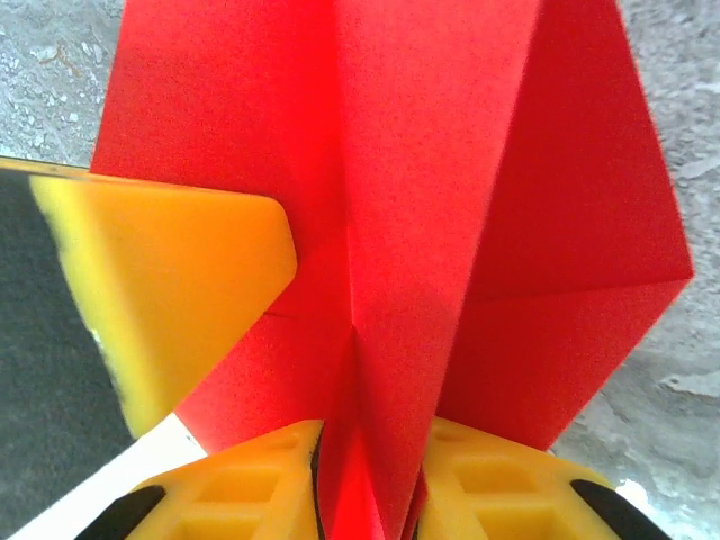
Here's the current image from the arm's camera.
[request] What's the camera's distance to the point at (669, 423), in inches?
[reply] 3.3 inches
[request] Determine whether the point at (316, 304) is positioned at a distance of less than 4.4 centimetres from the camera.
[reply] no
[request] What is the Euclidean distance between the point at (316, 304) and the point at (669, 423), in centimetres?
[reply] 7.2 centimetres
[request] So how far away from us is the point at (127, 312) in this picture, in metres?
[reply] 0.056 metres
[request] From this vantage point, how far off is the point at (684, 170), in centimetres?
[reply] 7.6 centimetres
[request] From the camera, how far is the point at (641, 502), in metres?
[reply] 0.088 metres
